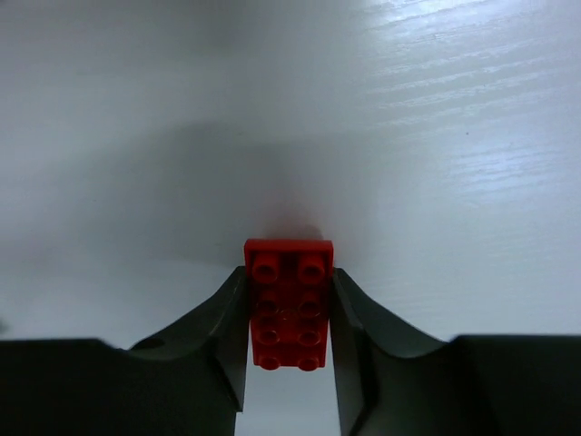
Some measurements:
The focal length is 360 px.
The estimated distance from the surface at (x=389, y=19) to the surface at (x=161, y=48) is 7.1 centimetres.
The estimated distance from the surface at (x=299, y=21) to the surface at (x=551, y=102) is 8.5 centimetres.
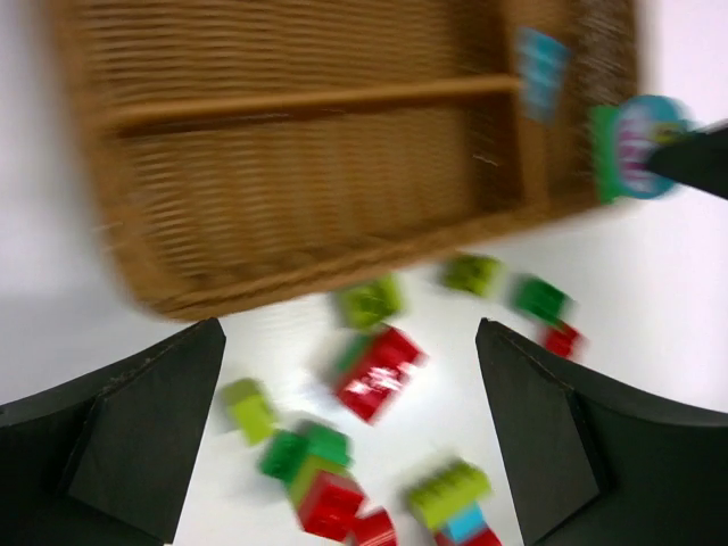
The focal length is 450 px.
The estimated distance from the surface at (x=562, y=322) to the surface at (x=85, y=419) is 40.2 centimetres.
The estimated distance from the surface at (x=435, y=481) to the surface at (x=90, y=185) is 33.3 centimetres.
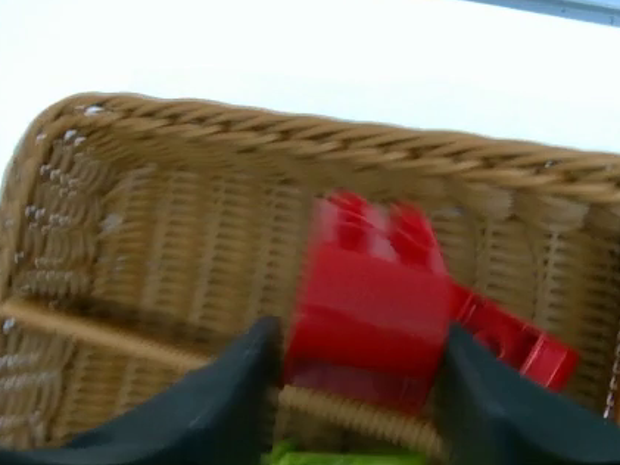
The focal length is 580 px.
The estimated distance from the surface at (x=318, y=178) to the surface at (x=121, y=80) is 15.6 centimetres.
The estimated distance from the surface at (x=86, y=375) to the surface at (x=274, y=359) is 20.0 centimetres.
